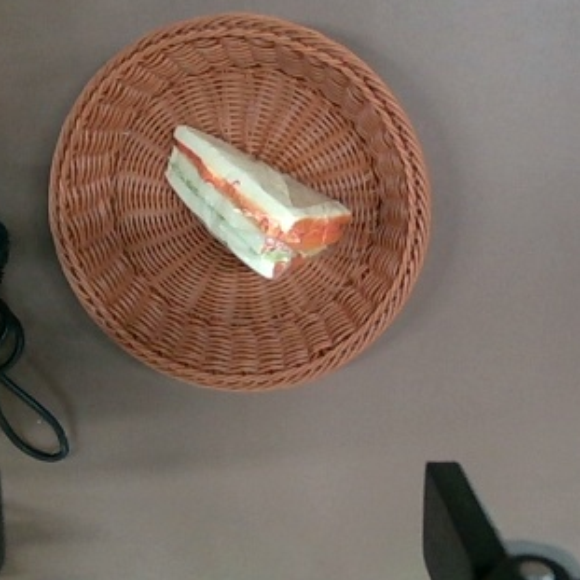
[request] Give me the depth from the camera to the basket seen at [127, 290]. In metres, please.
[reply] About 0.598 metres from the camera.
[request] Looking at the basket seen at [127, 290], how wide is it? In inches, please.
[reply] Probably around 11.4 inches.
